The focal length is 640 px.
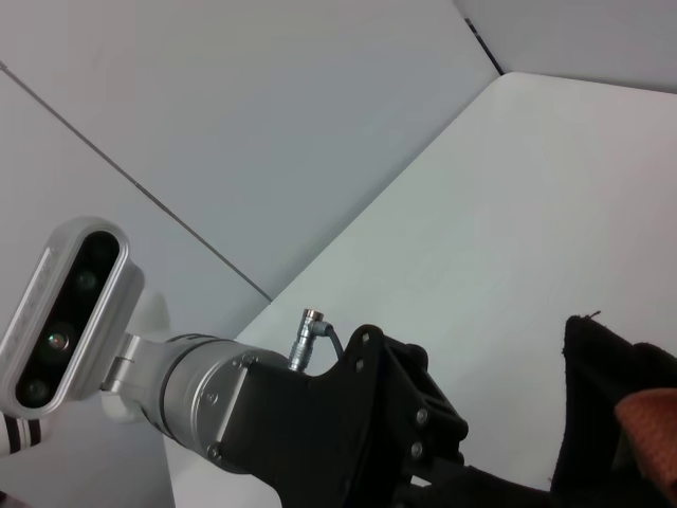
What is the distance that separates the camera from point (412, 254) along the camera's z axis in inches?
26.16

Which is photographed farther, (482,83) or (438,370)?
(482,83)

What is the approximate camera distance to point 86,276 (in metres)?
0.296

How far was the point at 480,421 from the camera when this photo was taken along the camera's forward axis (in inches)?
18.43

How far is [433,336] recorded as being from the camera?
0.562 meters

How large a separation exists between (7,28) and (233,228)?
300 millimetres

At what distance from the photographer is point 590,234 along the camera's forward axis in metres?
0.517

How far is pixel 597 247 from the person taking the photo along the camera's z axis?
50.3 cm

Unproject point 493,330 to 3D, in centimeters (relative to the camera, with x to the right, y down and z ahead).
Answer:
(11.9, 6.1, 51.8)

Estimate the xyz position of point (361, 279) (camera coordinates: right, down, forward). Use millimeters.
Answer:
(17, 27, 696)

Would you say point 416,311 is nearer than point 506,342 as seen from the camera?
No

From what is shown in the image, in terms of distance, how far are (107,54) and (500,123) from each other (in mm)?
420

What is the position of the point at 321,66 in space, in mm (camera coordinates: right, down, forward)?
(-28, -212, 719)

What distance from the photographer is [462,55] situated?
2.527ft

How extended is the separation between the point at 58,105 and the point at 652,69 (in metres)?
0.563

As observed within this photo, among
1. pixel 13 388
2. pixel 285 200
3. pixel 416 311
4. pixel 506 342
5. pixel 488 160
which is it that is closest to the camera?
pixel 13 388

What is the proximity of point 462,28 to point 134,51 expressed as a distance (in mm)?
369

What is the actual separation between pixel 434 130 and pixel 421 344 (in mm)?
333

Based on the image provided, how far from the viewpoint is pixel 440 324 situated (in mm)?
566

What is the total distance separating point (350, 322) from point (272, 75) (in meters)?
0.284

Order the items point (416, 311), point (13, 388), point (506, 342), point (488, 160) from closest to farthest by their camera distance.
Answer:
point (13, 388), point (506, 342), point (416, 311), point (488, 160)

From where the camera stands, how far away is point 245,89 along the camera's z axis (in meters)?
0.701

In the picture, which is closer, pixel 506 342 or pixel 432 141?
pixel 506 342
